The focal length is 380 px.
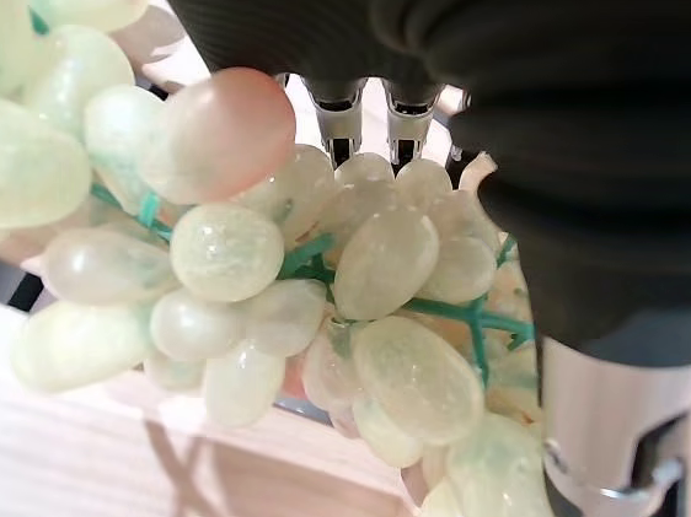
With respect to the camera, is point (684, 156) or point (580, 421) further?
point (580, 421)

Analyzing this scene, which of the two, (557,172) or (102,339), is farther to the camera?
(102,339)

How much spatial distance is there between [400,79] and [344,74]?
0.49 inches

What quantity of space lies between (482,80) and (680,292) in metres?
0.041

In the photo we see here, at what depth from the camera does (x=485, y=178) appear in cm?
6.1

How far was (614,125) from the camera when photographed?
0.045 meters

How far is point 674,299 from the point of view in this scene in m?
0.051

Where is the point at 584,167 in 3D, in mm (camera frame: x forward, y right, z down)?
(50, 31, -12)

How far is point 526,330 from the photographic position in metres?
0.093

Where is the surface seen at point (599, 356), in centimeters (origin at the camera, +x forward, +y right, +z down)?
(5.8, 4.1, 1.6)

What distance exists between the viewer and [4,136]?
92 mm

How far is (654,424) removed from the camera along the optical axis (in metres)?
0.059

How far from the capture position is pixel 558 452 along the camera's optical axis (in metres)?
0.069

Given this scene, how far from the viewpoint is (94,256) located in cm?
9.7

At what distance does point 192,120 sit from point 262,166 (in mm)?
16

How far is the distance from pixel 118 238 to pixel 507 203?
91 mm

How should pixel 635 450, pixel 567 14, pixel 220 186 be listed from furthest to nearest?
pixel 220 186
pixel 635 450
pixel 567 14

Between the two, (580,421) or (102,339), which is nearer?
(580,421)

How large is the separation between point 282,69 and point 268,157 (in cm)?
1.9

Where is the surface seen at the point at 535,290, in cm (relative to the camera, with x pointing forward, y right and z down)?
(6.2, 3.2, 0.5)

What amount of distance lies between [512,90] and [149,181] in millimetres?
75

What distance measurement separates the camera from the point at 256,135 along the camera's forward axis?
0.278 feet

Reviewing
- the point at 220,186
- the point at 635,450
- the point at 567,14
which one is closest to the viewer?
the point at 567,14
